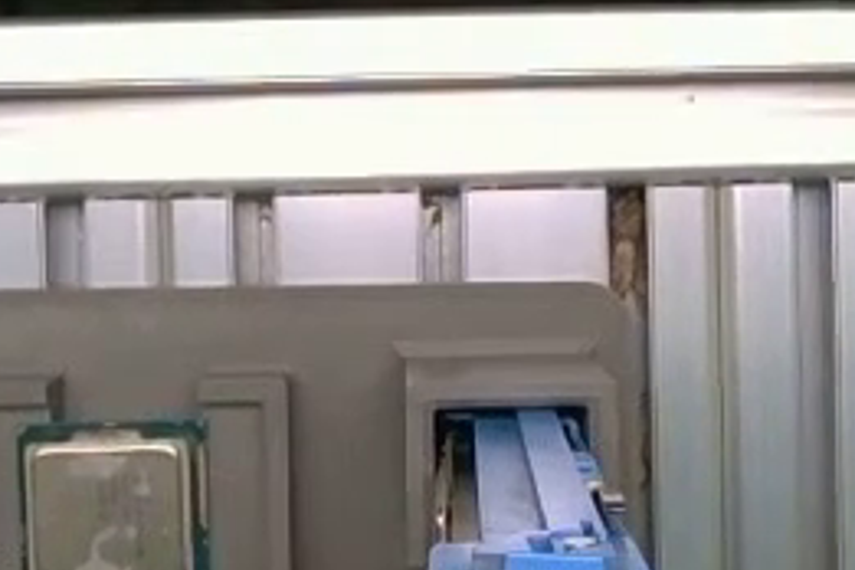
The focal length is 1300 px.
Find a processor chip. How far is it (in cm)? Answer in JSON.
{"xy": [113, 512], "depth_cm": 25.4}
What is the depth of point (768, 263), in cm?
28.0
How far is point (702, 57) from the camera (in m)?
0.278
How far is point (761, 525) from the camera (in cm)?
28.0
